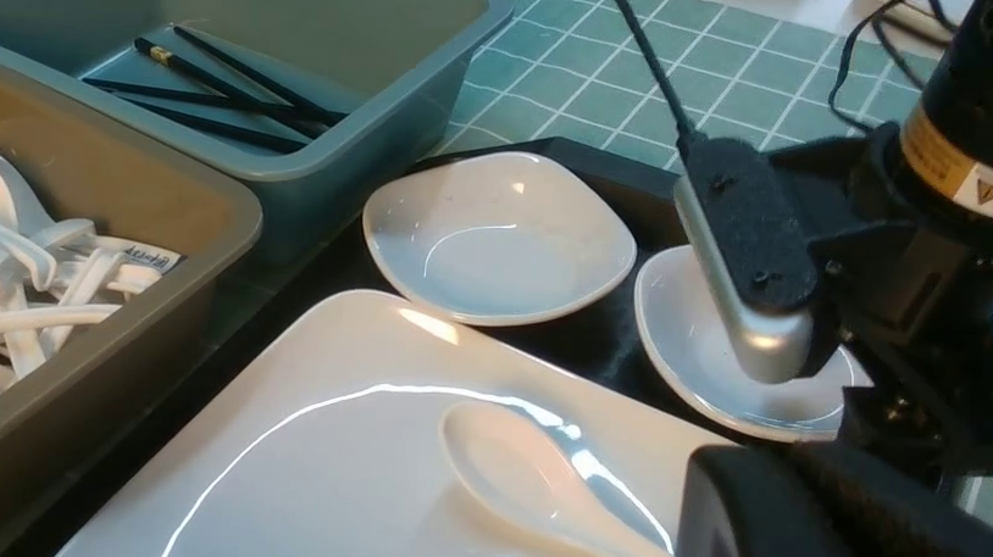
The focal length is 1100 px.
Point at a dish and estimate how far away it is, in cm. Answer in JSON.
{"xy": [503, 248], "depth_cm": 57.3}
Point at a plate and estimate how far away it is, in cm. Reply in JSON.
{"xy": [292, 549], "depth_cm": 43.9}
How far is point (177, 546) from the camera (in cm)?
43.9
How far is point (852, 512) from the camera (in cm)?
10.0
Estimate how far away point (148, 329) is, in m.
0.437
